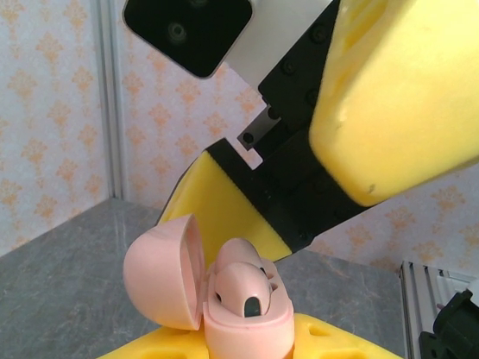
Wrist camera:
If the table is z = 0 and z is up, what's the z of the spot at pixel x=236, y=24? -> about 400 mm
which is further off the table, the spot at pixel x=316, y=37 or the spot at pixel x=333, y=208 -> the spot at pixel x=316, y=37
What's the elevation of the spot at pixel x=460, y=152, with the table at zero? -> about 383 mm
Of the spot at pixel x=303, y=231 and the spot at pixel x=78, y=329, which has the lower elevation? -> the spot at pixel x=78, y=329
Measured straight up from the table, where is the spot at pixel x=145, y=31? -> about 394 mm
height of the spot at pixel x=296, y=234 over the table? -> about 319 mm
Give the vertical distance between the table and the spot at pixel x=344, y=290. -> about 0 mm
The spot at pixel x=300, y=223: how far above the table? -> about 321 mm
